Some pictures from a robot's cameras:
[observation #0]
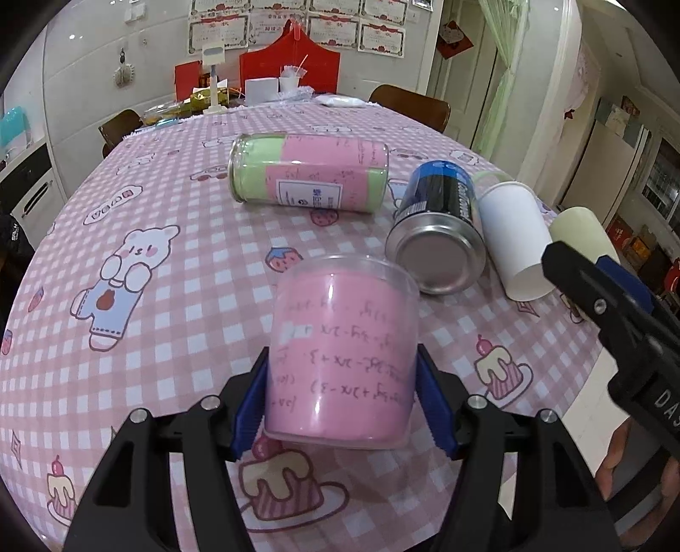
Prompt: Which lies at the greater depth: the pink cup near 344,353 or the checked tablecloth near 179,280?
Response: The checked tablecloth

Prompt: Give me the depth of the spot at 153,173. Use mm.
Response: 289 millimetres

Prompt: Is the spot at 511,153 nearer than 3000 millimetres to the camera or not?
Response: Yes

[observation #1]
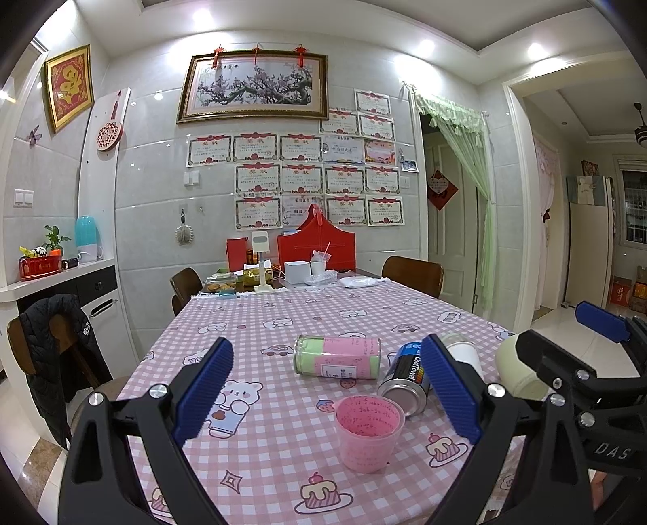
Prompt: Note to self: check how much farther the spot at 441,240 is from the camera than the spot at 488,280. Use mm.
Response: 370 millimetres

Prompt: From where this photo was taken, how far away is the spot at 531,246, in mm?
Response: 1618 millimetres

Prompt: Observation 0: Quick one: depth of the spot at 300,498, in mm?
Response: 88 millimetres

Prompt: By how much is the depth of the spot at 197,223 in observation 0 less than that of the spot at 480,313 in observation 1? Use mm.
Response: 1928 millimetres

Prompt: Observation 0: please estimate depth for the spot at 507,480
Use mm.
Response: 92 millimetres

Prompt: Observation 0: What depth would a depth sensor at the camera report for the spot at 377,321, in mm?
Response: 92 millimetres

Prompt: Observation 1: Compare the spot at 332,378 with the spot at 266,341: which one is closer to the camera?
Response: The spot at 332,378

